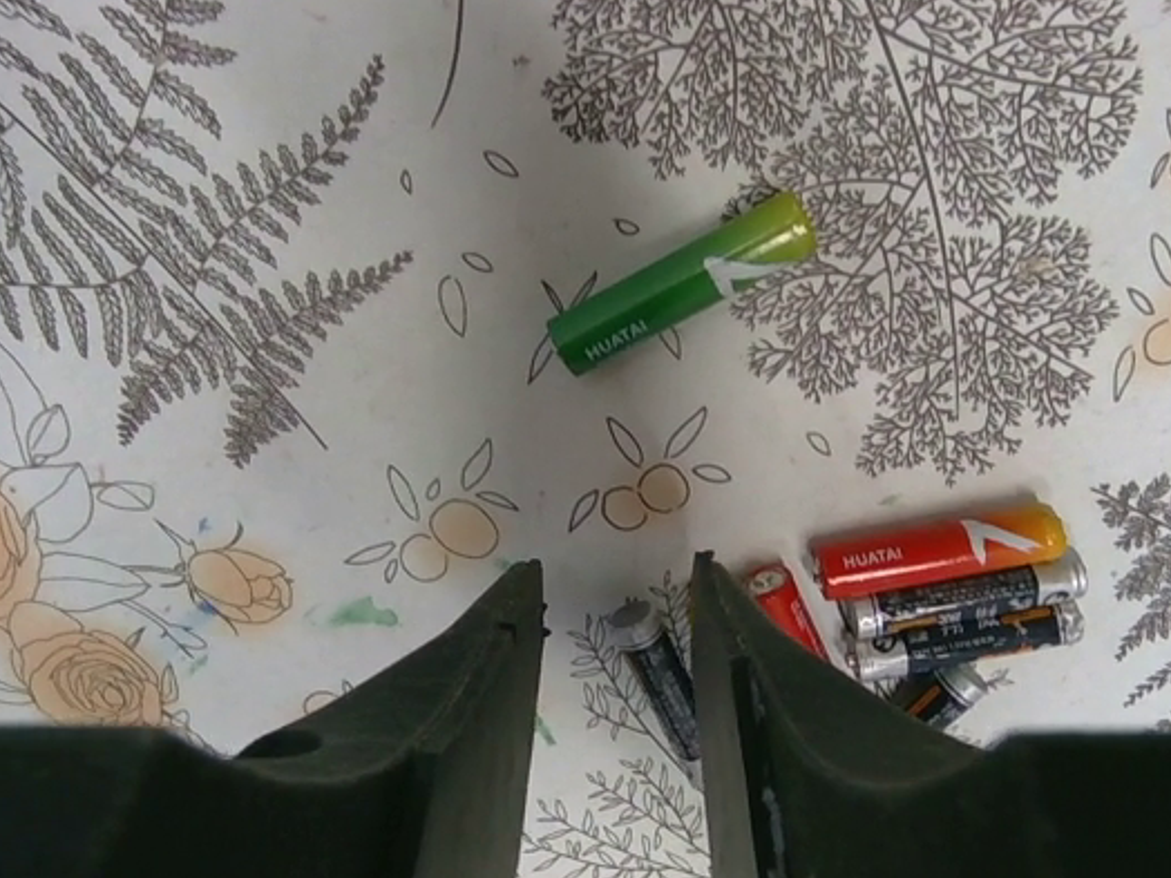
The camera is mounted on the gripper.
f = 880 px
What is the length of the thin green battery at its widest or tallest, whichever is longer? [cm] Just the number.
4.2
